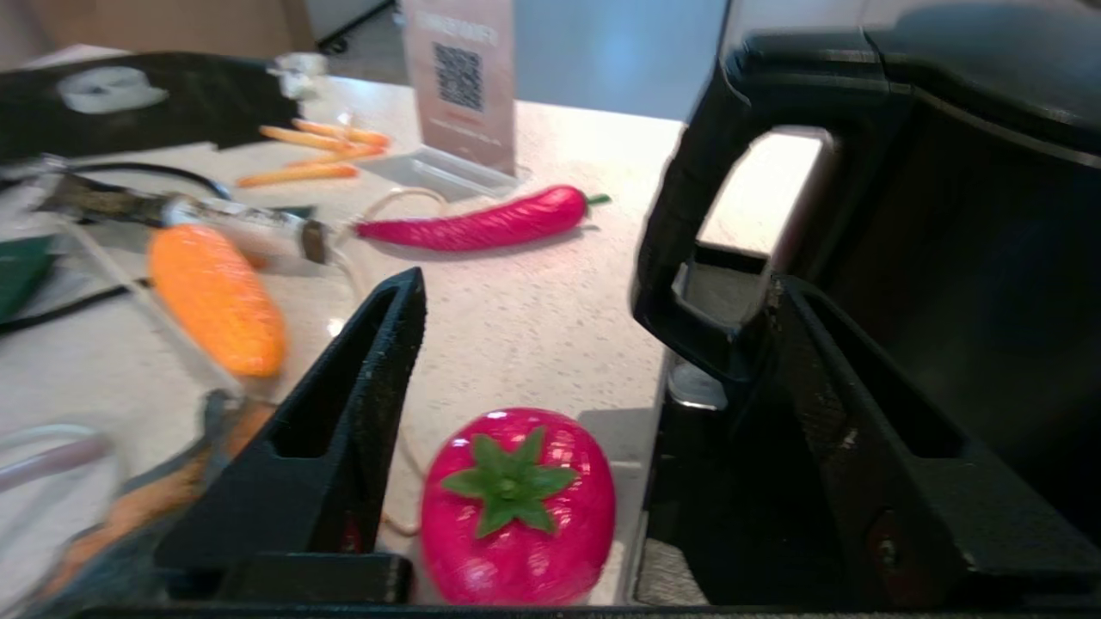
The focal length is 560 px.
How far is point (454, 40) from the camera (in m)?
0.406
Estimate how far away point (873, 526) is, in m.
0.084
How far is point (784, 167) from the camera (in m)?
0.479
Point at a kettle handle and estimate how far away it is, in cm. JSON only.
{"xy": [688, 216], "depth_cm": 20.8}
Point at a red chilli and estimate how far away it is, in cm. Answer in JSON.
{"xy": [482, 225], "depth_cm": 38.2}
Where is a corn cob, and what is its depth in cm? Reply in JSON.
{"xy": [216, 296], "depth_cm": 30.9}
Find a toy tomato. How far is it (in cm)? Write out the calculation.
Location: (516, 507)
Edge pixels: (421, 506), (614, 506)
Apparent size = 614 − 421 = 193 px
Real size ≈ 7.1 cm
Distance from the camera = focal length × real size / apparent size = 560 × 7.1 / 193 = 20.6 cm
